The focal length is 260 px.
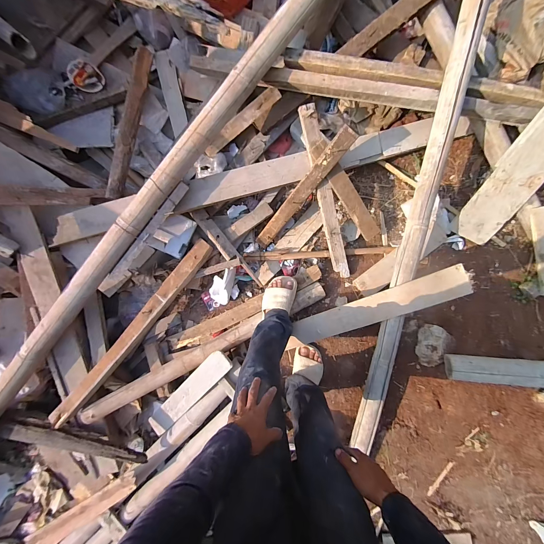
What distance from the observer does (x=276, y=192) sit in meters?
1.152

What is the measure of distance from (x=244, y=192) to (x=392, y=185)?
26.18 inches

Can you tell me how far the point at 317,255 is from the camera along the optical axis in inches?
45.50

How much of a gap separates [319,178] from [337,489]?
90.1cm

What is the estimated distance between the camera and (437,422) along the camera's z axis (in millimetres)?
1010

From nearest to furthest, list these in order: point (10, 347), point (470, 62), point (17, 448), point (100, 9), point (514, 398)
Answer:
point (470, 62) < point (514, 398) < point (100, 9) < point (10, 347) < point (17, 448)

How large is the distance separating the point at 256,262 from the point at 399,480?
107.9 centimetres

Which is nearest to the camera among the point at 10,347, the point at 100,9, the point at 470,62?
the point at 470,62

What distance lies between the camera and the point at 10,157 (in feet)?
2.968

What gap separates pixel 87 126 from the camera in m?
1.039

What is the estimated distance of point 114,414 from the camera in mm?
1211

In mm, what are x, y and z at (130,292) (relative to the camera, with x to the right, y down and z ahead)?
(-655, 96, 1189)

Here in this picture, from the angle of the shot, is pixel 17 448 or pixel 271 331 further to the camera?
pixel 17 448

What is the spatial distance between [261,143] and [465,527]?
1.761m

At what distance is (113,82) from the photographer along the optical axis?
1.051 m

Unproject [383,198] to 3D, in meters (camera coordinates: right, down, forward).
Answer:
(0.504, -0.334, 1.160)

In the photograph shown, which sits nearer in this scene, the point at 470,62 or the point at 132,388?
the point at 470,62

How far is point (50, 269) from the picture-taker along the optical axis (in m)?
0.992

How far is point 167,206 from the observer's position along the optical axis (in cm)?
92.0

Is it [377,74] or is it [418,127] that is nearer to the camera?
[377,74]

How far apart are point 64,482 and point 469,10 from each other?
2681 millimetres

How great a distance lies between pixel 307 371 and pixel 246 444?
2.196ft

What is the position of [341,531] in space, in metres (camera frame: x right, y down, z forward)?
(0.121, 0.454, 0.449)
